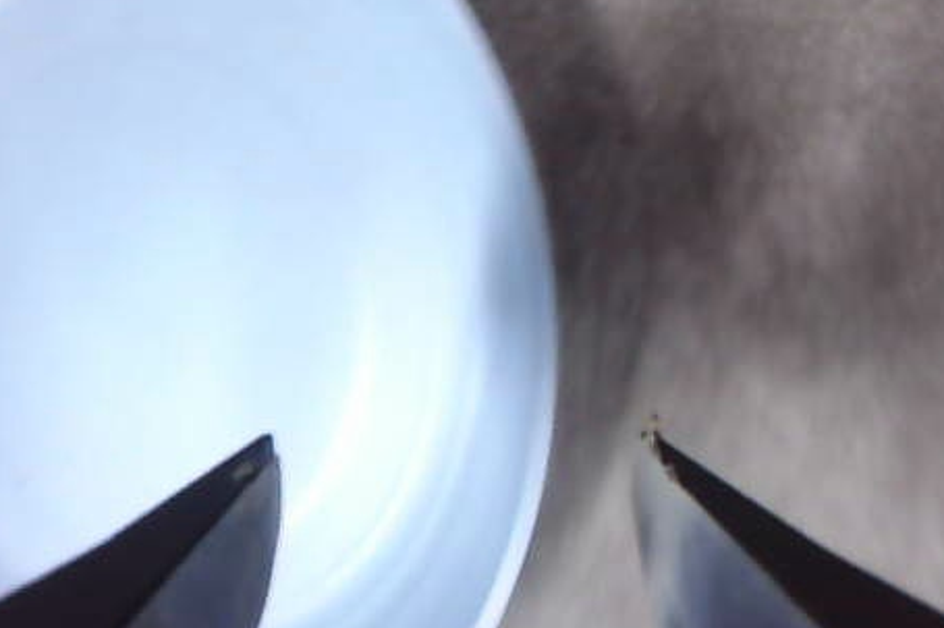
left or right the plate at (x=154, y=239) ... Left.
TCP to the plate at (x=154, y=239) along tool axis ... 84 mm.
